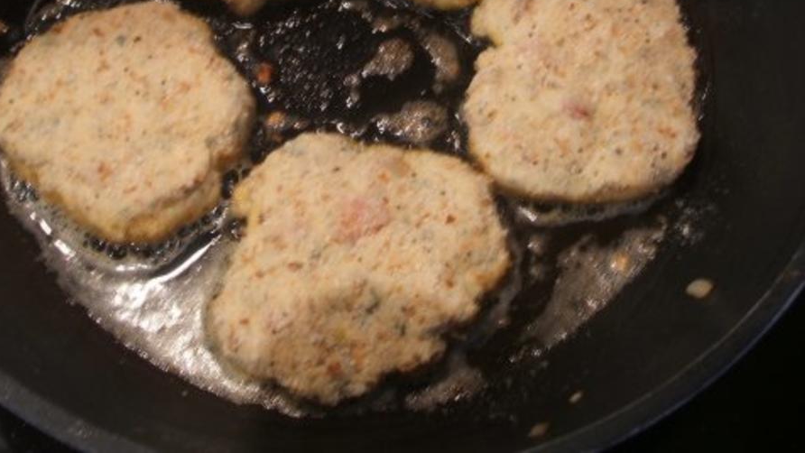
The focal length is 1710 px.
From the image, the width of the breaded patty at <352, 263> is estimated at 95 millimetres.
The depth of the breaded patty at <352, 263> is 510 millimetres.
